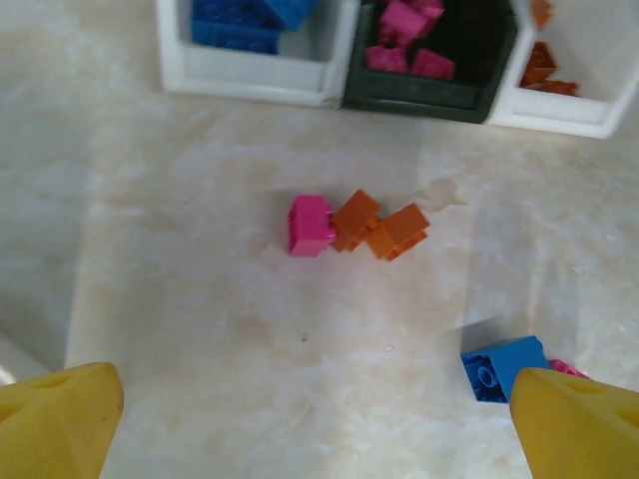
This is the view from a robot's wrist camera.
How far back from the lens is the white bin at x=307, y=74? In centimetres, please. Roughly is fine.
27 centimetres
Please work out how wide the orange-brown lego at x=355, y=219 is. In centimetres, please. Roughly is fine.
4 centimetres
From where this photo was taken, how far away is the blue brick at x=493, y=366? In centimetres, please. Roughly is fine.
24 centimetres
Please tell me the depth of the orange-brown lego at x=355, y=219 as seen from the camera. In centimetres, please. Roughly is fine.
25 centimetres
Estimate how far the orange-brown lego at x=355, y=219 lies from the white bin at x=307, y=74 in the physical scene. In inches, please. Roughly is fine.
4 inches
